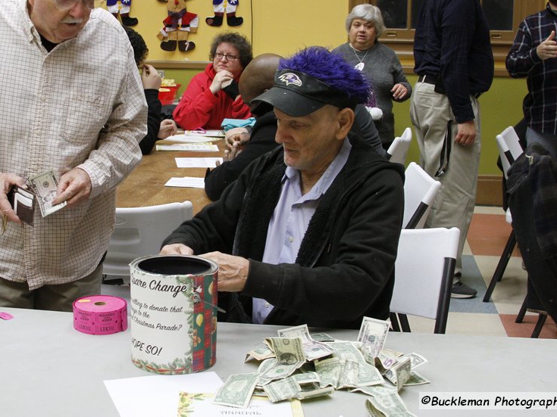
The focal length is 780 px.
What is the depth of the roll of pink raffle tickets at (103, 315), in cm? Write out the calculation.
Opposite edges: (72, 315), (127, 315)
True size ≈ 11.3 cm
Size in pixels = 127 - 72 = 55 px
Distance from the camera = focal length · true size / size in pixels = 780 · 11.3 / 55 = 160.3 cm
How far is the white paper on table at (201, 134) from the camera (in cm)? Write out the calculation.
Opposite edges: (184, 134), (224, 133)
True size ≈ 26.9 cm
Size in pixels = √((224 - 184)² + (134 - 133)²) = 40 px
Distance from the camera = focal length · true size / size in pixels = 780 · 26.9 / 40 = 524.5 cm
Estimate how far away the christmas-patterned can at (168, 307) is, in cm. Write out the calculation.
Opposite edges: (173, 255), (173, 374)
True size ≈ 21.0 cm
Size in pixels = 374 - 255 = 119 px
Distance from the camera = focal length · true size / size in pixels = 780 · 21.0 / 119 = 137.6 cm
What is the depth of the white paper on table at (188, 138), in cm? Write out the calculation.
Opposite edges: (162, 140), (222, 138)
True size ≈ 37.7 cm
Size in pixels = √((222 - 162)² + (140 - 138)²) = 60 px
Distance from the camera = focal length · true size / size in pixels = 780 · 37.7 / 60 = 490.1 cm
